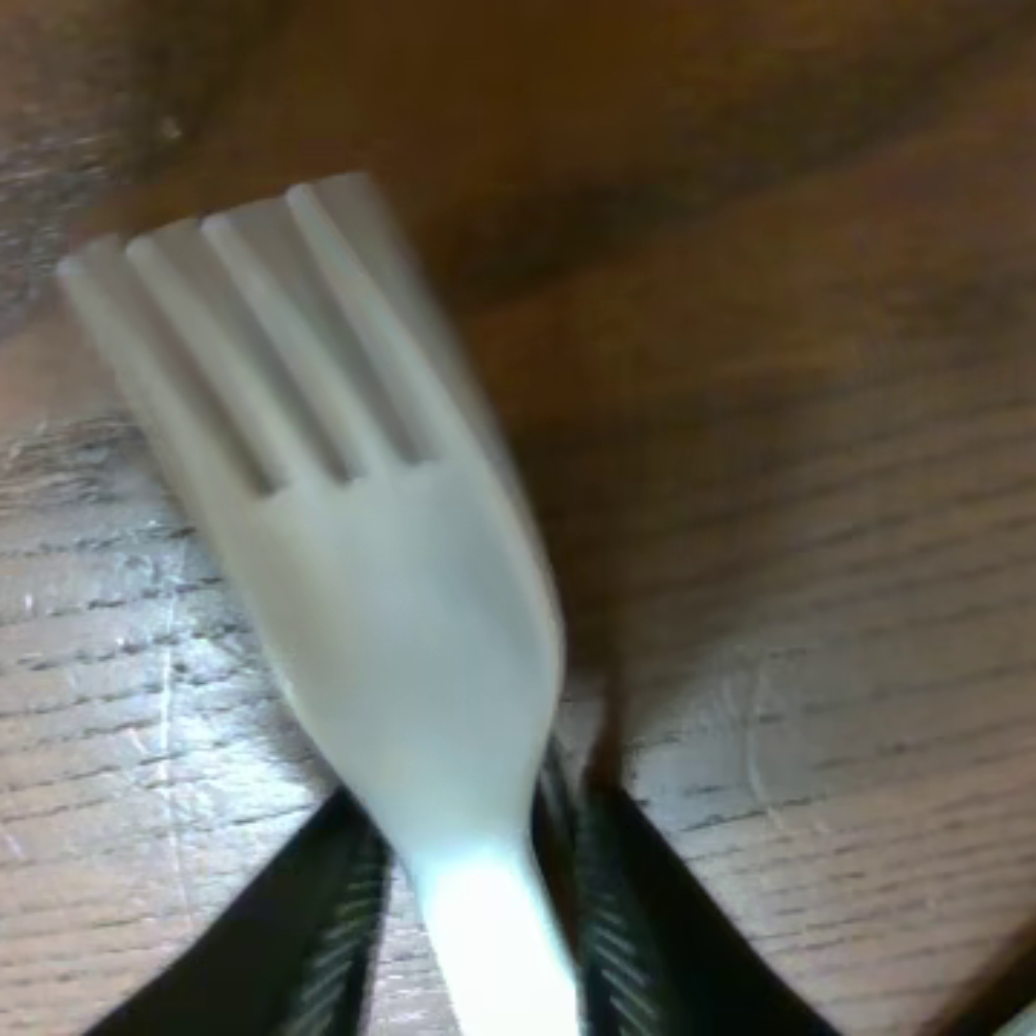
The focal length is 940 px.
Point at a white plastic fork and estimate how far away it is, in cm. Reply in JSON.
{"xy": [263, 320], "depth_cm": 6.9}
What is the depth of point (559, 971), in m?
0.092
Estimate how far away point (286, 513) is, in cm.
7.4
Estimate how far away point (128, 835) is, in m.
0.097
